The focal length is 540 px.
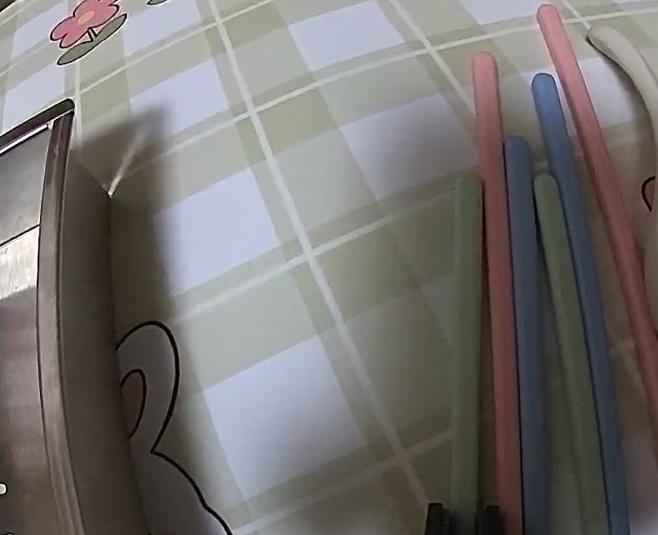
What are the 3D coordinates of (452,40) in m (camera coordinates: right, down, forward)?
(0.040, -0.086, 0.185)

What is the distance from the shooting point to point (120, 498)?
120 millimetres

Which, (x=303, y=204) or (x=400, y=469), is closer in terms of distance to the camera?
(x=400, y=469)

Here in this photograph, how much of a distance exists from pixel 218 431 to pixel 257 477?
0.016 m

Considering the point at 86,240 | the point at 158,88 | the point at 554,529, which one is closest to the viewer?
the point at 554,529

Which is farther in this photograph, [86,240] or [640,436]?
[86,240]

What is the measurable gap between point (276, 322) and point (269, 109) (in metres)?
0.077

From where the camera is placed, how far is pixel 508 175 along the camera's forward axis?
153 mm

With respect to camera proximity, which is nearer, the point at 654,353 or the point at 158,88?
the point at 654,353

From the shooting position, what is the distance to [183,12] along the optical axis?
218 millimetres

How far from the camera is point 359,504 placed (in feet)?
0.402

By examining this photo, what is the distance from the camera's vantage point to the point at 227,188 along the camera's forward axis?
0.553ft

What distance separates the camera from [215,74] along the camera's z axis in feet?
0.636

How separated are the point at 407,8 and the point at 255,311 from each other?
0.133 m

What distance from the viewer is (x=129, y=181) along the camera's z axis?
178mm

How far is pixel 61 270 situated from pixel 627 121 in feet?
0.579

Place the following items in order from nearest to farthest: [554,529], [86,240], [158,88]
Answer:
[554,529] < [86,240] < [158,88]

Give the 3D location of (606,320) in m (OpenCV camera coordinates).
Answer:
(0.074, 0.013, 0.131)

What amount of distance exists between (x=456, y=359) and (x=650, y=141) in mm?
103

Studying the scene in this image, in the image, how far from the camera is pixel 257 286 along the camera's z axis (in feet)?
0.499

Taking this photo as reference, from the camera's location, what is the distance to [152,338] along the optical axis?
0.496 ft

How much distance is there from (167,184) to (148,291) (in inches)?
1.49

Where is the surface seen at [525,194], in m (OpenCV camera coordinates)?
(0.056, -0.023, 0.149)
